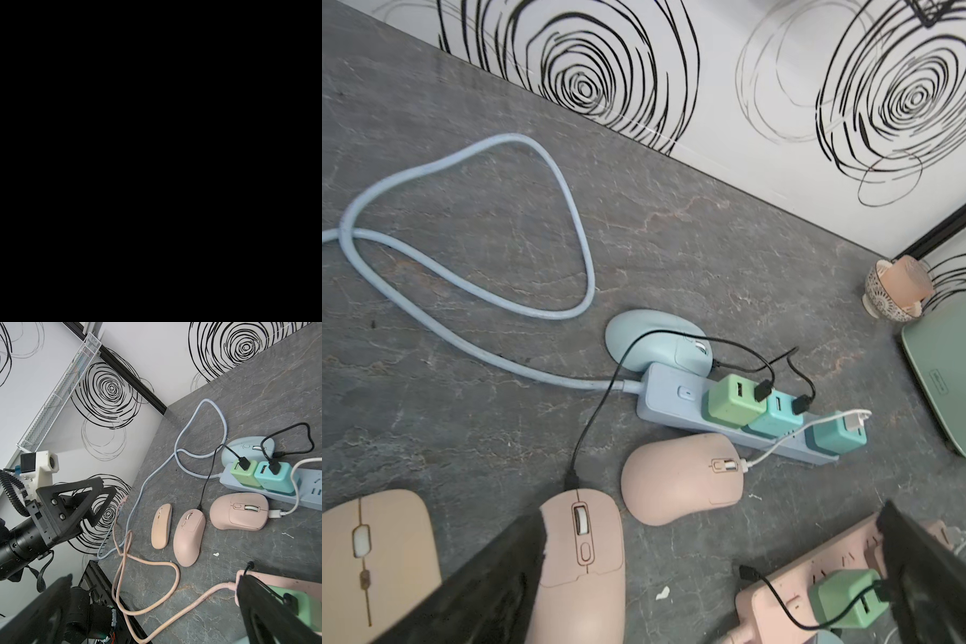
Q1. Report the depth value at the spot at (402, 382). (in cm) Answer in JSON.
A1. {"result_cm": 28.1}

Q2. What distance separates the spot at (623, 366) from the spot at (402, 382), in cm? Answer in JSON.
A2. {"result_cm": 15.8}

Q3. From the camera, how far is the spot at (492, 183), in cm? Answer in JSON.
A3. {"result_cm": 39.7}

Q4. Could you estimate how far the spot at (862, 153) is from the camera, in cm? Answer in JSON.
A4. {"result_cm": 58.3}

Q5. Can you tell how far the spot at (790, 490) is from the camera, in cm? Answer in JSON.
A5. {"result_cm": 35.3}

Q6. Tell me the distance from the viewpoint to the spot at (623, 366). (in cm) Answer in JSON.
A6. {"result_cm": 34.6}

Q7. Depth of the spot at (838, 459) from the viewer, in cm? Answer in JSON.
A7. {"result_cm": 39.8}

